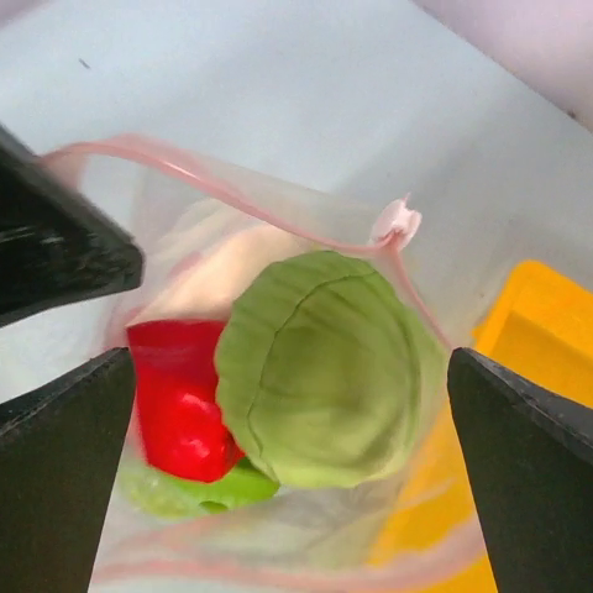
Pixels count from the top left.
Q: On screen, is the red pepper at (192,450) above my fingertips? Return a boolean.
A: False.
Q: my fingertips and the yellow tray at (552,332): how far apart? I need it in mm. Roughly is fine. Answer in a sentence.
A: Right now, the yellow tray is 394 mm from the gripper tips.
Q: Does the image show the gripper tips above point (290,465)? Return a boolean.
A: True.
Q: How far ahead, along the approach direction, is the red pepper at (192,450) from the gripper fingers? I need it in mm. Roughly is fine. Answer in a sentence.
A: The fingertips would draw even with the red pepper after a forward move of 21 mm.
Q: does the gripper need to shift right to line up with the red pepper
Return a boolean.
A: False
